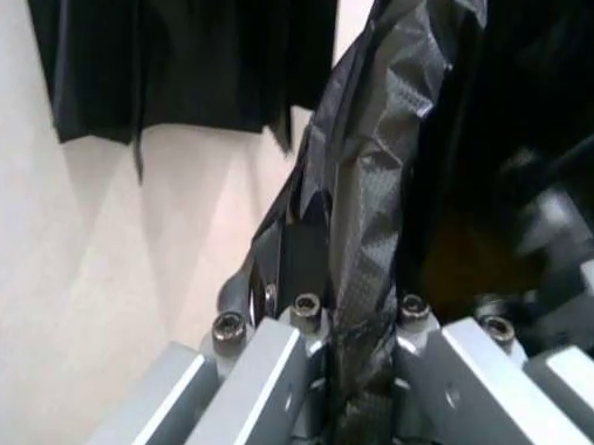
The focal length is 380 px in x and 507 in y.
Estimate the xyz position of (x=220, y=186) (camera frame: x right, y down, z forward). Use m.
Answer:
(-0.092, -0.032, 0.465)

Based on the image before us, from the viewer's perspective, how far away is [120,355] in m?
0.467

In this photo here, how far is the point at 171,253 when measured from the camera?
0.460m

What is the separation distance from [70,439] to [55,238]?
20.7cm

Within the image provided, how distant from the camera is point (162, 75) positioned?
1.199 ft

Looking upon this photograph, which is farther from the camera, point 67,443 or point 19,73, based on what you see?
point 67,443

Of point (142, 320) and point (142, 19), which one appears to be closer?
point (142, 19)

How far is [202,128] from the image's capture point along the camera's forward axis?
1.414ft

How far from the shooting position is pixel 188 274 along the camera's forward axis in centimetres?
48.1

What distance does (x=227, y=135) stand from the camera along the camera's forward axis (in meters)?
0.450

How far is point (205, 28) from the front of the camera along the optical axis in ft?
1.206

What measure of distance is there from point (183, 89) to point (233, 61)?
5.6 centimetres

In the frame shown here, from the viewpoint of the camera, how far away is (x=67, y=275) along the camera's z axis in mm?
405

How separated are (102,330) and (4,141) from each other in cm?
18.6

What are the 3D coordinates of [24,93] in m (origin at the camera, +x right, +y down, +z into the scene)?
(-0.239, -0.085, 0.335)

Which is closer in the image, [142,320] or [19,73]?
[19,73]

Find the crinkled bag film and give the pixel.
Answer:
(382, 189)

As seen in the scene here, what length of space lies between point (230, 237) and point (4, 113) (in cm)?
25.0
